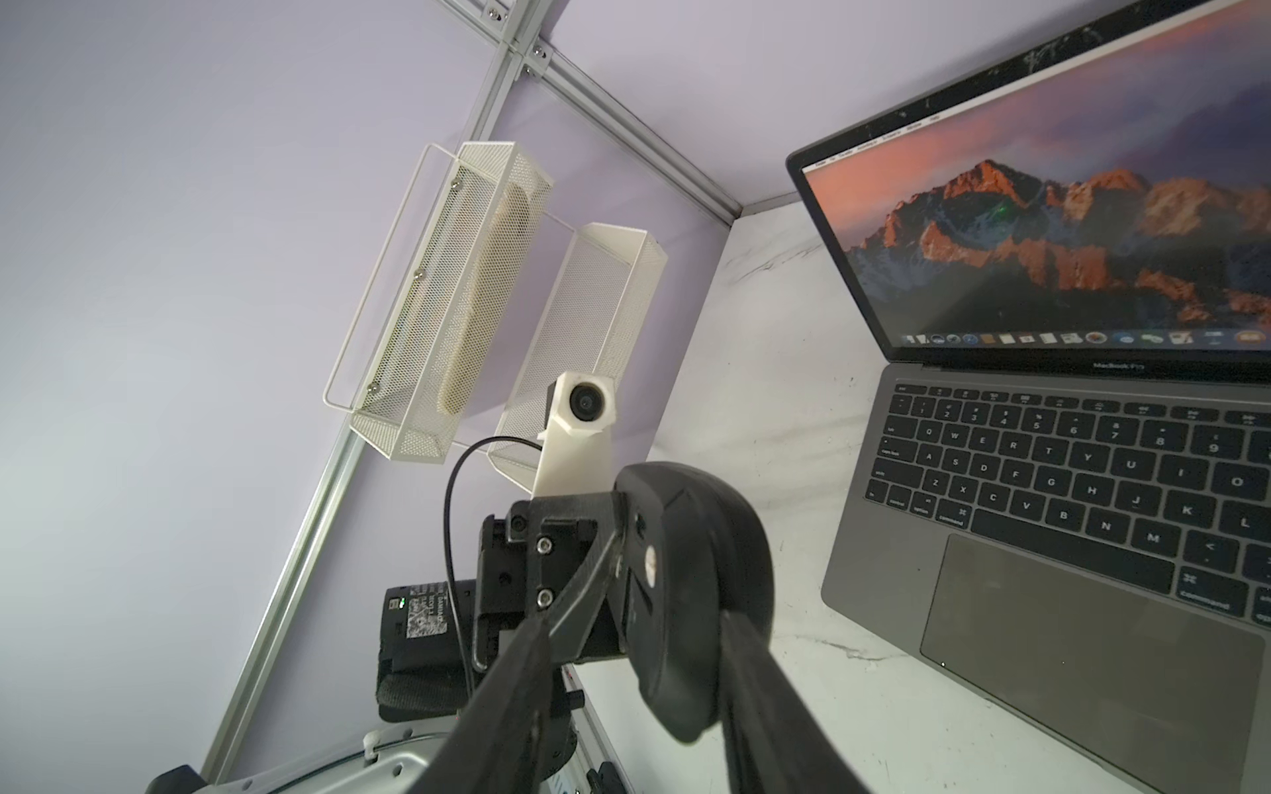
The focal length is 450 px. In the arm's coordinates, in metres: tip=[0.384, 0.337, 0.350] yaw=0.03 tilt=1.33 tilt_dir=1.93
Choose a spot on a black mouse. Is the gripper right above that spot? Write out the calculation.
Black mouse: at (694, 585)
Spot straight below the gripper: (681, 652)
Gap right in the picture ≈ 0.007 m
Gap up in the picture ≈ 0.012 m
Picture right, in the arm's axes = (cos(yaw), sin(yaw)) = (cos(0.03), sin(0.03)) = (1.000, 0.030)
Picture up, in the arm's axes = (-sin(yaw), cos(yaw)) = (-0.030, 1.000)
Move = gap right × picture right + gap up × picture up = 0.007 × (1.000, 0.030) + 0.012 × (-0.030, 1.000) = (0.007, 0.012) m
Target = tip + move = (0.384, 0.337) + (0.007, 0.012) = (0.391, 0.349) m
Length of the move = √(0.007² + 0.012²) = 0.014 m
Lined up (within 0.02 m)? 0.014 < 0.02, so yes
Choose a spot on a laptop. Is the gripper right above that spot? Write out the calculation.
Laptop: at (1033, 585)
Spot straight below the gripper: (681, 652)
Gap right in the picture ≈ 0.006 m
Gap up in the picture ≈ 0.074 m
Picture right, in the arm's axes = (cos(yaw), sin(yaw)) = (cos(0.03), sin(0.03)) = (1.000, 0.030)
Picture up, in the arm's axes = (-sin(yaw), cos(yaw)) = (-0.030, 1.000)
Move = gap right × picture right + gap up × picture up = 0.006 × (1.000, 0.030) + 0.074 × (-0.030, 1.000) = (0.004, 0.074) m
Target = tip + move = (0.384, 0.337) + (0.004, 0.074) = (0.388, 0.411) m
Length of the move = √(0.004² + 0.074²) = 0.074 m
Lined up (within 0.02 m)? 0.074 ≥ 0.02, so no
